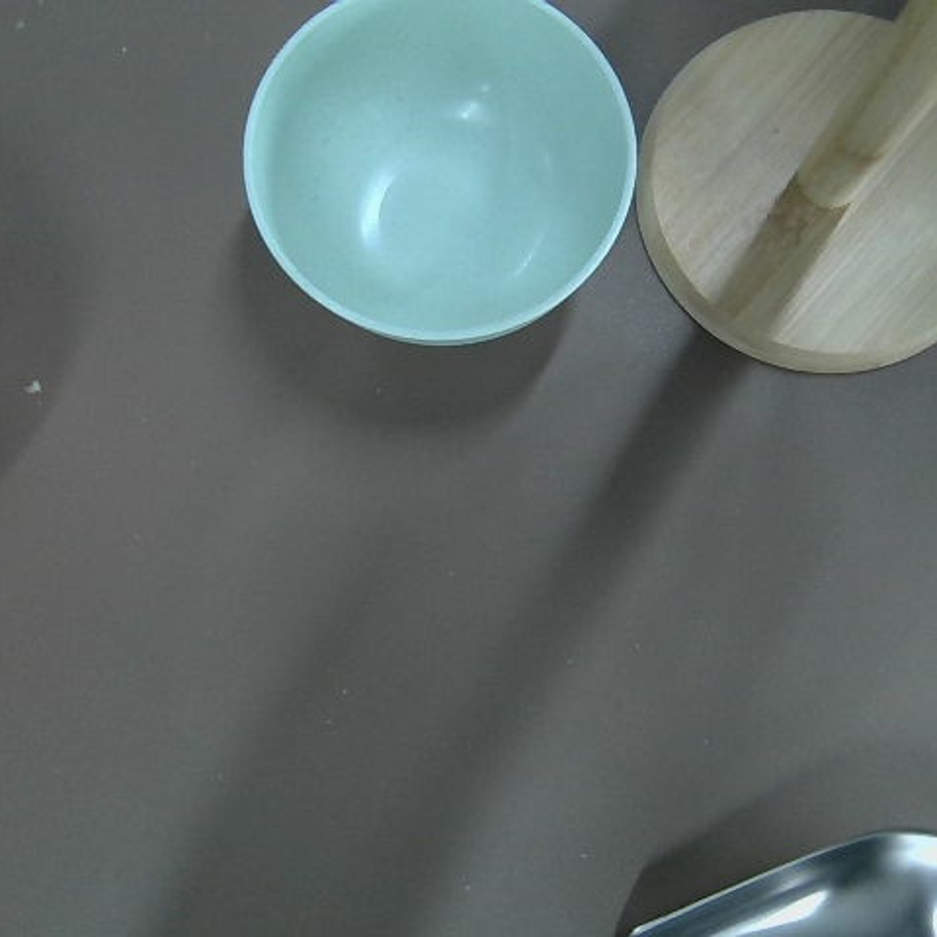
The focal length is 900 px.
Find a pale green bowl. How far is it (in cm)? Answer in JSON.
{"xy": [444, 145], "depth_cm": 35.5}
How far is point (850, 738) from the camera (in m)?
0.33
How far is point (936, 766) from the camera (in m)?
0.33
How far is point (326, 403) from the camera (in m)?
0.35
